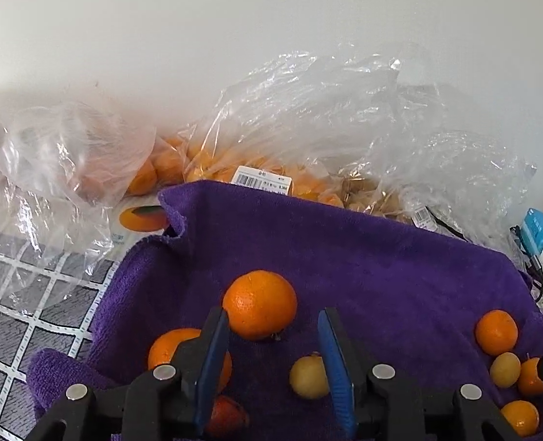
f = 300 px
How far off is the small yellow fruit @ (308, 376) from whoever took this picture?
13.6 cm
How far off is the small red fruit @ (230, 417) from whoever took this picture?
11.1 cm
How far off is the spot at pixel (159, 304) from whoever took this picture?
15.9 cm
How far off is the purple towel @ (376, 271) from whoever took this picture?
24.4 cm
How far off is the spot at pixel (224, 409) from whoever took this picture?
11.3 cm
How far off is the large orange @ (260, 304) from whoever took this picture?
15.2 cm
